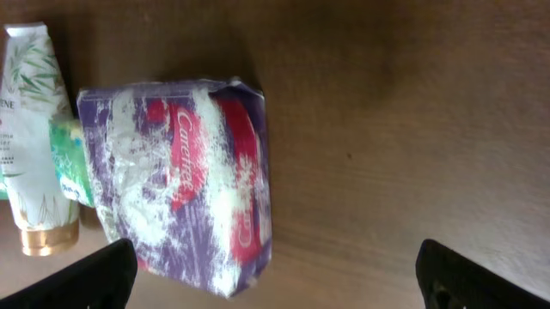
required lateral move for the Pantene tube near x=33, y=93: left
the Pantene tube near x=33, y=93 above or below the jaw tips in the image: above
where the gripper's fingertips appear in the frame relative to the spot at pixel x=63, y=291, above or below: above
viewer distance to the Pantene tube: 23.9 centimetres
